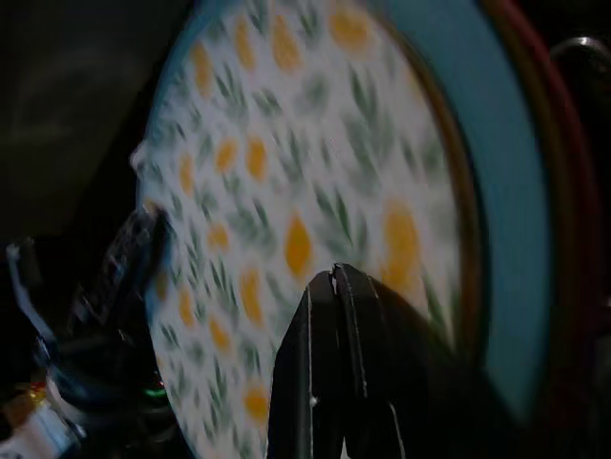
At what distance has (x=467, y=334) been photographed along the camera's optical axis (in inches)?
3.34

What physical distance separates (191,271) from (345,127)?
0.366 feet

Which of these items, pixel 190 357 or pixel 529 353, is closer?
pixel 529 353

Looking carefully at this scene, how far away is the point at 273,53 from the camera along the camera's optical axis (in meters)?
0.150

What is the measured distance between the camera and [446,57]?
3.67 inches

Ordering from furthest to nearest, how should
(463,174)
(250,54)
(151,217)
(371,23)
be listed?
(151,217) > (250,54) > (371,23) > (463,174)

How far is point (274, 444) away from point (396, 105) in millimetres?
84

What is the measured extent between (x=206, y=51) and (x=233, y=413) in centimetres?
16.2

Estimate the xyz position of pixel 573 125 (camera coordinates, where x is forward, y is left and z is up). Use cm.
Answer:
(9.2, -6.2, 2.2)

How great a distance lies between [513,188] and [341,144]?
50 millimetres

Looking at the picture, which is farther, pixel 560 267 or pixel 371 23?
pixel 371 23

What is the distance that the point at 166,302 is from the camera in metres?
0.201

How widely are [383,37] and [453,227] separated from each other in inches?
2.45

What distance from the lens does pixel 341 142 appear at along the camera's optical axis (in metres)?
0.117

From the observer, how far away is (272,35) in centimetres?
15.0

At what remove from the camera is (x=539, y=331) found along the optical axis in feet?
0.260

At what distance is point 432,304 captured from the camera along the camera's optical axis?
0.298 ft

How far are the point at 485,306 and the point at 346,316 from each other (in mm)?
30

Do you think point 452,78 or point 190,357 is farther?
point 190,357

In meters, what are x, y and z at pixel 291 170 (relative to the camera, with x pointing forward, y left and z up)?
(0.134, 0.007, 0.017)

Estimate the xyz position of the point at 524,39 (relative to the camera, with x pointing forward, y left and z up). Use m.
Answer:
(0.094, -0.052, 0.043)

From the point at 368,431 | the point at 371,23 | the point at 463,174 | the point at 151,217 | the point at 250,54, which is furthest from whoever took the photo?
the point at 151,217

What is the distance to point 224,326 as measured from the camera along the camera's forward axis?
165mm
